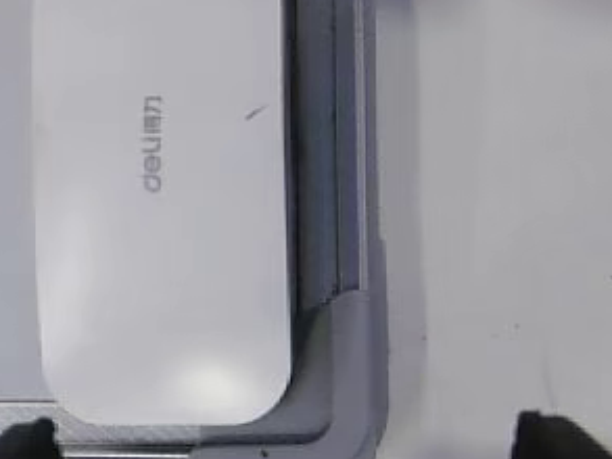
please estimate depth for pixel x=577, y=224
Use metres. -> about 0.272 metres
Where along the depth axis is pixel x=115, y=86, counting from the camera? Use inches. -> about 9.6 inches
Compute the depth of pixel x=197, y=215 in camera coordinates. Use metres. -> about 0.239 metres
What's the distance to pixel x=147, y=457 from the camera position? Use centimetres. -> about 26.3 centimetres
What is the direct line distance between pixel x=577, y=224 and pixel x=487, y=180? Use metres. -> about 0.026 metres
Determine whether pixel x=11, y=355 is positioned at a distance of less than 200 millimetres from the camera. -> no
